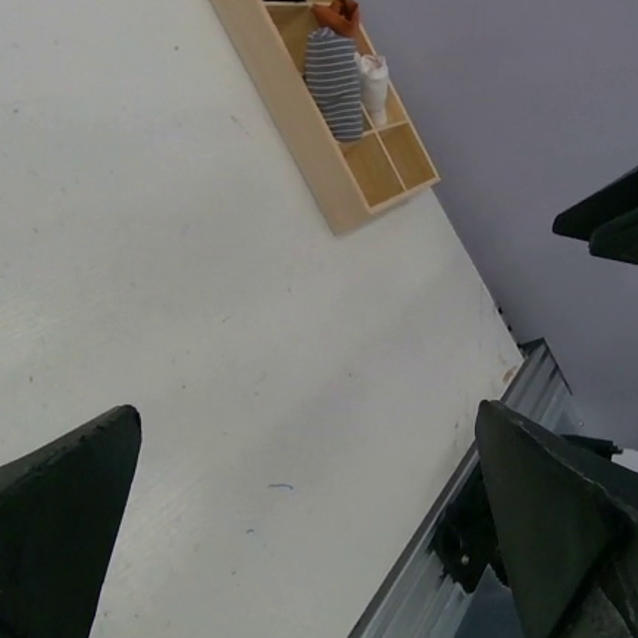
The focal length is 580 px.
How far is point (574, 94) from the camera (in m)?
0.674
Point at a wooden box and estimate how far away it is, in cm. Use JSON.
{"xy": [391, 146], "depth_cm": 66.8}
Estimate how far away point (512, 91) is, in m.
0.711
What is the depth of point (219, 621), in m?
0.397
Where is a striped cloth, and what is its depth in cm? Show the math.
Position in the image: (332, 75)
Edge pixels: (329, 27), (337, 140)
Apparent span = √((337 − 329)² + (140 − 27)²) = 113 px
Actual span ≈ 10.7 cm
Distance = focal length × actual span ÷ apparent span = 580 × 10.7 ÷ 113 = 54.9 cm
